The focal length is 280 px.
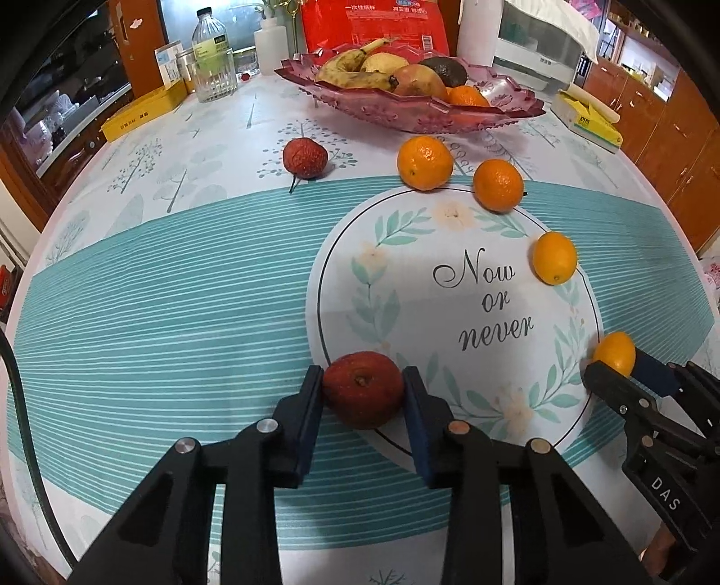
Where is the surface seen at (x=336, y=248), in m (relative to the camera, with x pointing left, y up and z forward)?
(0.013, 0.035, 0.165)

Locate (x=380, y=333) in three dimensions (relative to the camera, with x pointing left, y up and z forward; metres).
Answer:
(-0.011, -0.014, 0.140)

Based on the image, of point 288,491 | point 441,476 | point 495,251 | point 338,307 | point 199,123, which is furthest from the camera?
point 199,123

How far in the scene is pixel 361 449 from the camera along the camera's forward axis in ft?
0.37

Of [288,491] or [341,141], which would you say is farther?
[341,141]

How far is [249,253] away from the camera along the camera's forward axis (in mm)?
163

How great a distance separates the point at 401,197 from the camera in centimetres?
18.7

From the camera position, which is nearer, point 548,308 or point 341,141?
point 548,308

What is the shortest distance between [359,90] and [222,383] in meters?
0.20

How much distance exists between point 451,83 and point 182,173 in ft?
1.02

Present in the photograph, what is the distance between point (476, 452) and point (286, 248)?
0.15m

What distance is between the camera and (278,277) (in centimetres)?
15.5

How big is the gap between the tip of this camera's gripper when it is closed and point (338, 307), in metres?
0.04

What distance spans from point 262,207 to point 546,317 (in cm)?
20.6

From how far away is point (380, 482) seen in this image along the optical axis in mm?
106

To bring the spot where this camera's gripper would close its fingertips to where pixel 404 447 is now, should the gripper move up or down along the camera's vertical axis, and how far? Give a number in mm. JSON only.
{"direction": "down", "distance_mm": 31}

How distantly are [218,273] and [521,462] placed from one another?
0.585 feet

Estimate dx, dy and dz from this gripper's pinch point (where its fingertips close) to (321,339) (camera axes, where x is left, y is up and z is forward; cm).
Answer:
(1.8, 1.8, 0.7)

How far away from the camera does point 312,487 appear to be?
0.10 m

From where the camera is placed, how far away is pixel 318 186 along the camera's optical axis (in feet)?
0.63

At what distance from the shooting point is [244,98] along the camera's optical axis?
0.31m

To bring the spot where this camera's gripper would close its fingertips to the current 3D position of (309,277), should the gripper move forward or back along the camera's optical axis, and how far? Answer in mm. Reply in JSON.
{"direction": "forward", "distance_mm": 25}

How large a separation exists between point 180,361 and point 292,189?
0.14m

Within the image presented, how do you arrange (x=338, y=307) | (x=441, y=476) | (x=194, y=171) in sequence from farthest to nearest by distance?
(x=194, y=171)
(x=338, y=307)
(x=441, y=476)

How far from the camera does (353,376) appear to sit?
10.4 cm

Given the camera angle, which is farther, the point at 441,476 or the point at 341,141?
the point at 341,141

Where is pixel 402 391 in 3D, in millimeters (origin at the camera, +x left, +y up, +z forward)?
(-18, -35, 108)
